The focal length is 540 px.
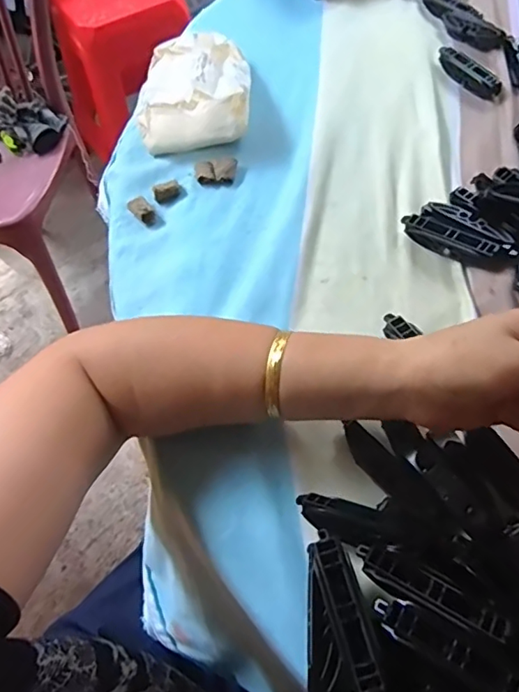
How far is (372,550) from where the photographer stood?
293 millimetres

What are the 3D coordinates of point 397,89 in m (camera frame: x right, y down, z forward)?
(0.138, -0.256, 0.540)

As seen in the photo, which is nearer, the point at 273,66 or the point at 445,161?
the point at 445,161

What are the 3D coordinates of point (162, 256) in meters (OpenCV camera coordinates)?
(-0.081, -0.075, 0.453)

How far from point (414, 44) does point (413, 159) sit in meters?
0.182

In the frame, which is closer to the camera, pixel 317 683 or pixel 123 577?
pixel 317 683

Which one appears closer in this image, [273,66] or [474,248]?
[474,248]

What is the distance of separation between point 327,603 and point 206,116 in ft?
1.340

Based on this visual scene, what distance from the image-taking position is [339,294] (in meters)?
0.417

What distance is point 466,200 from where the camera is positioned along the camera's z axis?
439 millimetres

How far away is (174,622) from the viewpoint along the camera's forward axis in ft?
1.451

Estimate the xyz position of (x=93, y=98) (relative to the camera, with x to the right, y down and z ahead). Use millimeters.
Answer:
(-479, -711, 1553)

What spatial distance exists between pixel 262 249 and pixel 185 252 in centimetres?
6.4

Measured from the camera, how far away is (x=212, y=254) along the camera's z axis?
448mm

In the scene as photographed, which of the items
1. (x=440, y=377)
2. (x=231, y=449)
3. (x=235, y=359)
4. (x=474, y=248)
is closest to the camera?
(x=440, y=377)

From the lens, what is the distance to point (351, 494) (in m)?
0.333

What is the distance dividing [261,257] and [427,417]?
0.664 ft

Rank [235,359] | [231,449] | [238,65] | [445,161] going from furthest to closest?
[238,65], [445,161], [231,449], [235,359]

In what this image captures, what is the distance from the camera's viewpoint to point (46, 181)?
1.126 metres

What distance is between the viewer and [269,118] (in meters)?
0.536

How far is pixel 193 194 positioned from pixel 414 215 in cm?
19.4

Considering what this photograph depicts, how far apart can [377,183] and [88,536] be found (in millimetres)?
998

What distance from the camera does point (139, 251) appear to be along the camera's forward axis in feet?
1.507
